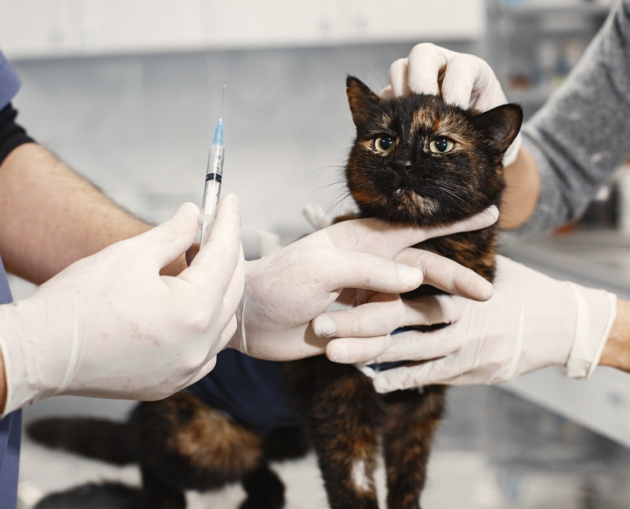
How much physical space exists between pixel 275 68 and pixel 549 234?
1.76m

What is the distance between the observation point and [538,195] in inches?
58.1

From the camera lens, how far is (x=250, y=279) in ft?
2.82

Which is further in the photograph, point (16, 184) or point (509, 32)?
point (509, 32)

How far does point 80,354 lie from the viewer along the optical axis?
59 cm

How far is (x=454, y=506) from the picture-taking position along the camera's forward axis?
100 cm

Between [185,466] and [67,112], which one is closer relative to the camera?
[185,466]

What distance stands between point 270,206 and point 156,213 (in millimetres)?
657

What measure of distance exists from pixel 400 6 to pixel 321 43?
0.44 metres

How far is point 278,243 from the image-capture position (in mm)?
1136

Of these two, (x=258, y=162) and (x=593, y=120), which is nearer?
(x=593, y=120)

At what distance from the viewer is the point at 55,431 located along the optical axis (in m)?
1.25

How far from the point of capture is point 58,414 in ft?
4.46

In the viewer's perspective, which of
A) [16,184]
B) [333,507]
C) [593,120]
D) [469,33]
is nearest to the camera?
[333,507]

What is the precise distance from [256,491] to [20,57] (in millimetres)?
2822

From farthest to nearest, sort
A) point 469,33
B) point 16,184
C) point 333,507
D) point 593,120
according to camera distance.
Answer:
1. point 469,33
2. point 593,120
3. point 16,184
4. point 333,507

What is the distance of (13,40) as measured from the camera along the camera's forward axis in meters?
2.81

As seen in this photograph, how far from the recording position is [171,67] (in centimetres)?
315

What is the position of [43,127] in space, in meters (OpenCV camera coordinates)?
(-1.58, -0.74, 3.19)

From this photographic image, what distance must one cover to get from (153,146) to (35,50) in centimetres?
75

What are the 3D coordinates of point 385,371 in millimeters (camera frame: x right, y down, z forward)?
(123, 203, 955)

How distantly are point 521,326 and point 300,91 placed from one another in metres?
2.49

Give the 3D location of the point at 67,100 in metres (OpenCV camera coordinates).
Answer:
(-1.43, -0.89, 3.18)
